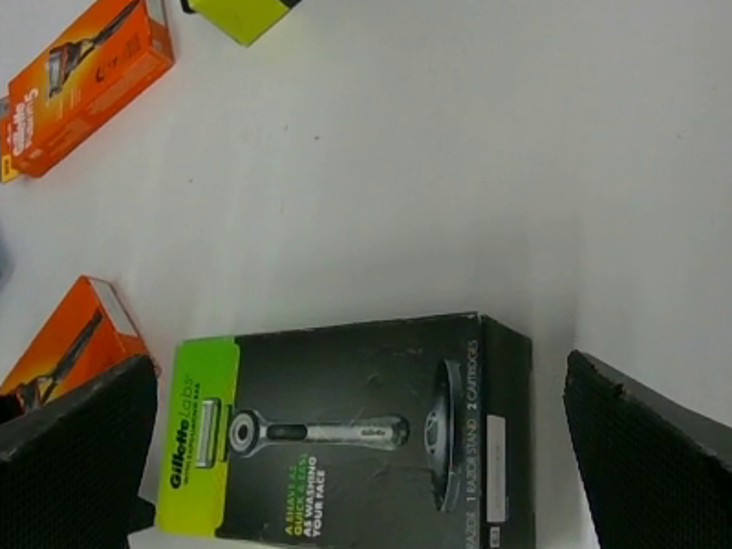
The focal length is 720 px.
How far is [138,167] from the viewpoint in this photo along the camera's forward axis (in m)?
0.537

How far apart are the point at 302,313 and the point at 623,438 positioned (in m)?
0.304

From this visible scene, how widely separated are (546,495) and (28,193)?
51.3 cm

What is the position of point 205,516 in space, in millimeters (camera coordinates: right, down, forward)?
(-76, 115, 340)

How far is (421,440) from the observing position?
0.941 feet

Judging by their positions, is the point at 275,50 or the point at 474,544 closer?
the point at 474,544

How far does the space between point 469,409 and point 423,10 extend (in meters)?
0.253

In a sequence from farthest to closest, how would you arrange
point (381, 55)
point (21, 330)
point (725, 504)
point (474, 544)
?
point (21, 330) > point (381, 55) > point (474, 544) > point (725, 504)

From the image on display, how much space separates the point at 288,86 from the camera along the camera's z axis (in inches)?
18.47

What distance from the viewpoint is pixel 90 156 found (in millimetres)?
579

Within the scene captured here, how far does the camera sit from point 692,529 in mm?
93

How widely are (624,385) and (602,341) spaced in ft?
0.654

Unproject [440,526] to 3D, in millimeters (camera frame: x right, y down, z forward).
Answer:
(28, 96, 273)

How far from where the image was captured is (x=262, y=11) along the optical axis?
481mm

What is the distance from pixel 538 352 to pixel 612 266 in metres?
0.050

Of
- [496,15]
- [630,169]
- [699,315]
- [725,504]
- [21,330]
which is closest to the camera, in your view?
[725,504]

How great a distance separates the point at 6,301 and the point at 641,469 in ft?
1.939

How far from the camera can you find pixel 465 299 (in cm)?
35.4

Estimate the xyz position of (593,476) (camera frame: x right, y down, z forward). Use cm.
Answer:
(4.2, 3.7, 13.2)

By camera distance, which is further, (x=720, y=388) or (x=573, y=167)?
(x=573, y=167)

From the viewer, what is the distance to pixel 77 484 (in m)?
0.110

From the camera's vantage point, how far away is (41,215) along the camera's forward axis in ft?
1.962

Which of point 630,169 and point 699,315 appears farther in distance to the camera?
point 630,169
